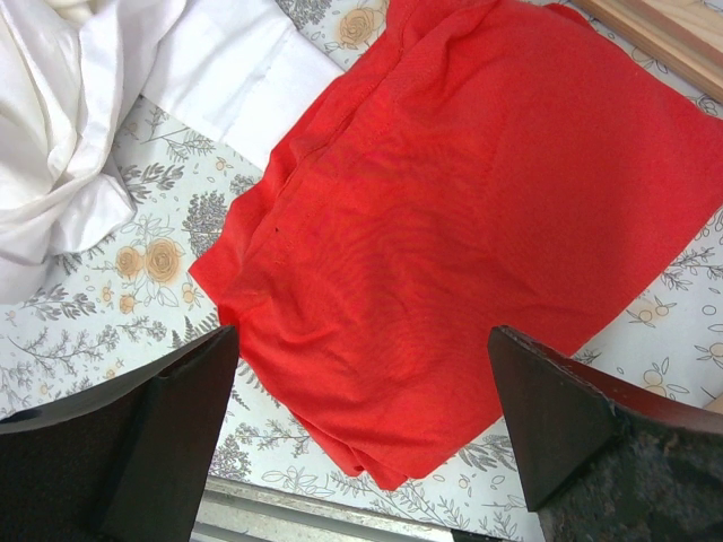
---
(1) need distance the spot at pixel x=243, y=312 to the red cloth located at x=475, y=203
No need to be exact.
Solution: 7 inches
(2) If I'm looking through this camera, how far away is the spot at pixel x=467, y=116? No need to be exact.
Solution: 11 inches
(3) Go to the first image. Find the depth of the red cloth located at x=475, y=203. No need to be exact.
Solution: 11 inches
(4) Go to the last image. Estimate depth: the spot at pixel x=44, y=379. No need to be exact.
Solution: 18 inches
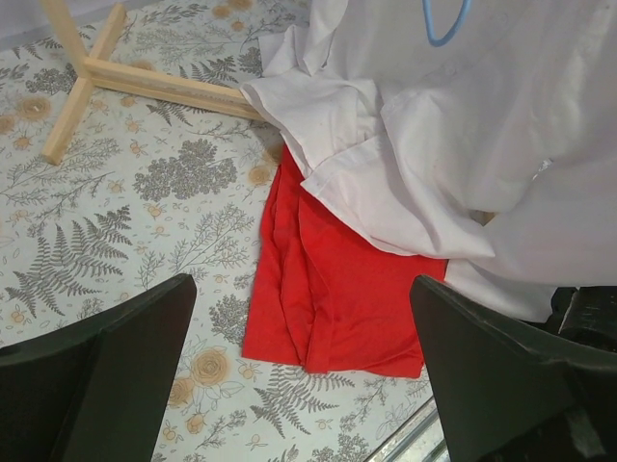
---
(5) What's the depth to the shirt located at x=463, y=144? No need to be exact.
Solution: 19 inches
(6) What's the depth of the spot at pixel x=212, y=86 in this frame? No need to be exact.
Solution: 20 inches
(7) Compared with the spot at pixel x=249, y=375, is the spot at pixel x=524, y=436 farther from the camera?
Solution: no
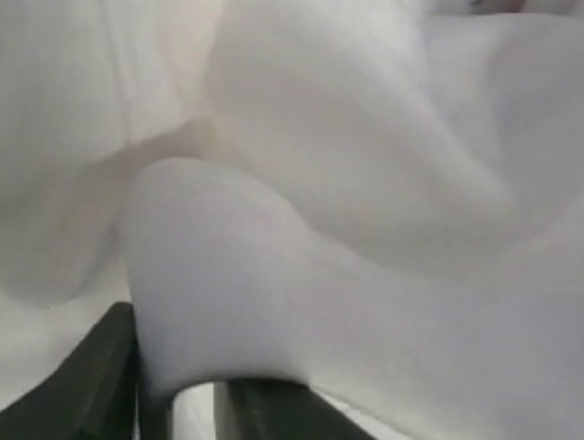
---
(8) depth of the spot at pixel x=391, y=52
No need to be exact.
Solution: 6 inches
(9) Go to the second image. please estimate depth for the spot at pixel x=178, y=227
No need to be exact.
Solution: 18 inches
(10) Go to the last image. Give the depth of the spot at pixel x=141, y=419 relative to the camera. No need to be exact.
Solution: 5 inches
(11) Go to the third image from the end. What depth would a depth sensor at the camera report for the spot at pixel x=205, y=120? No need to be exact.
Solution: 15 inches
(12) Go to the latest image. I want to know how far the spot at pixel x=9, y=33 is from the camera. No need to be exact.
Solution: 5 inches
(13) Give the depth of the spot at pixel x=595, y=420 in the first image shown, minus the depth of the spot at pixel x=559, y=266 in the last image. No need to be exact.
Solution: -4 inches
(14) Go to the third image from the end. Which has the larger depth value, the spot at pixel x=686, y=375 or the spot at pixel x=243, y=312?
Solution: the spot at pixel x=243, y=312
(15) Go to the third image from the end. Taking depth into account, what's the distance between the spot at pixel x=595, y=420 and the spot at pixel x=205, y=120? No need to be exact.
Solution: 15 inches
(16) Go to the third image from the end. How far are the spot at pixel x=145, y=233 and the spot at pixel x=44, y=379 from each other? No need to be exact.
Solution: 8 inches
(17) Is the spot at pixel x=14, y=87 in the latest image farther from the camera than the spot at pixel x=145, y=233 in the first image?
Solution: no
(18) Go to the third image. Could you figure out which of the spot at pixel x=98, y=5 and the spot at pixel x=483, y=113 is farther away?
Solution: the spot at pixel x=483, y=113
